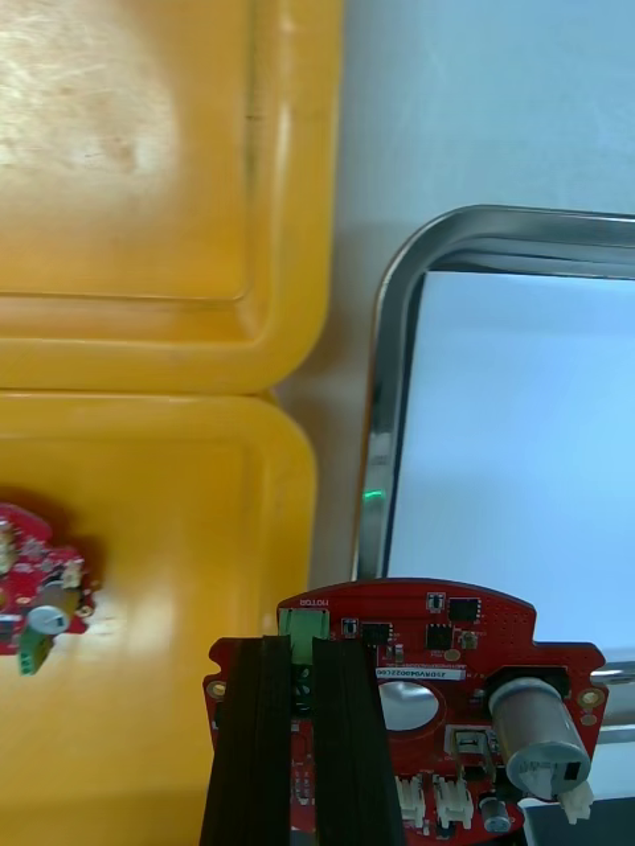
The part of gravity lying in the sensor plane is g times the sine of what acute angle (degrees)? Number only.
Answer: 21
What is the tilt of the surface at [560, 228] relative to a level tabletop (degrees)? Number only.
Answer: 4
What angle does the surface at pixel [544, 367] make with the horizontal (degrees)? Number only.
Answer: 1
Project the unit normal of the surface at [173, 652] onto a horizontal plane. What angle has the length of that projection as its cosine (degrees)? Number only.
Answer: 89
